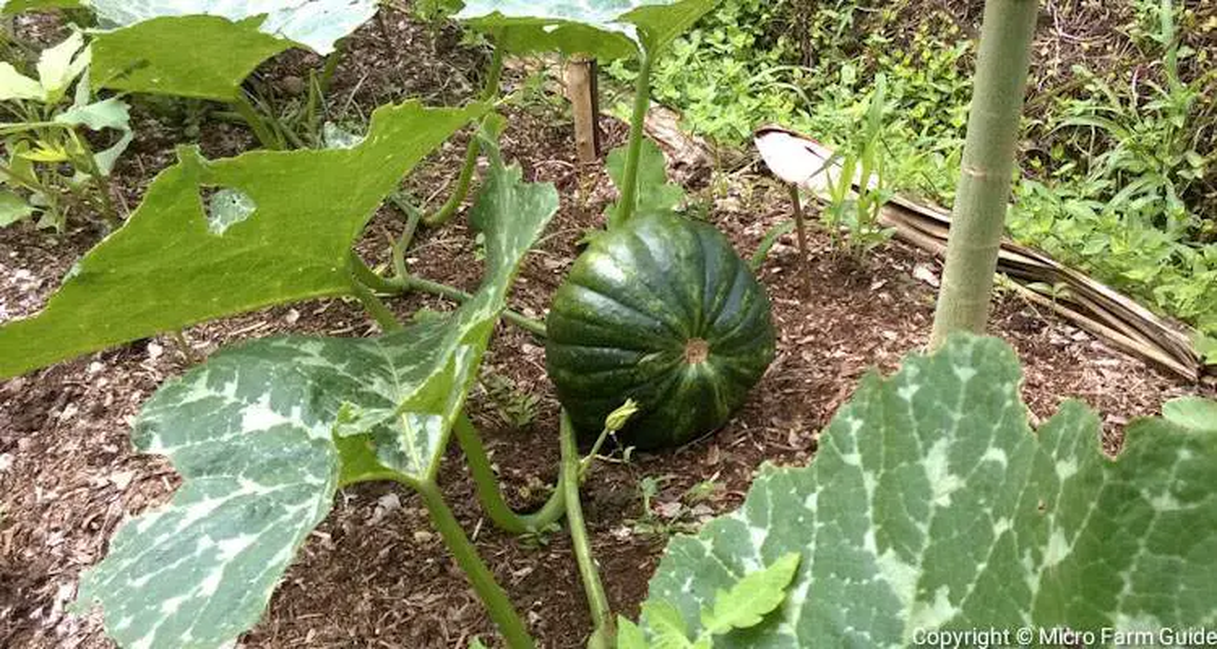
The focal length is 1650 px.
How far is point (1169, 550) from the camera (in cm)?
85.1
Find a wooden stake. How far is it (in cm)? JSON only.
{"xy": [802, 242], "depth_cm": 151.4}
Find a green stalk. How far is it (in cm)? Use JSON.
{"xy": [434, 291], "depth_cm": 152.7}
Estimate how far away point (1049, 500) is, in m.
0.88
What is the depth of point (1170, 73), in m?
1.87
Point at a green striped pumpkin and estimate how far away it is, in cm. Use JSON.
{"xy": [657, 331], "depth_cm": 135.0}
